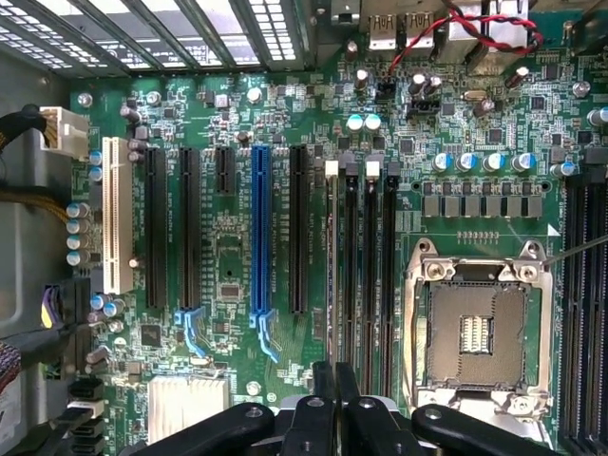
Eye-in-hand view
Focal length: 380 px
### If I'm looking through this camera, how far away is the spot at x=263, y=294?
20.4 cm

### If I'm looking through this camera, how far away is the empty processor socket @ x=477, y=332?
20.0 cm

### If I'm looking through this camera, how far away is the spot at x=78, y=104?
21.7 cm

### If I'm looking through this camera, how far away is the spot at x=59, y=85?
21.6 cm

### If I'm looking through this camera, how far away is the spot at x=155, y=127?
21.4 cm

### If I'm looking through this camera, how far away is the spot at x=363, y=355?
20.5 cm

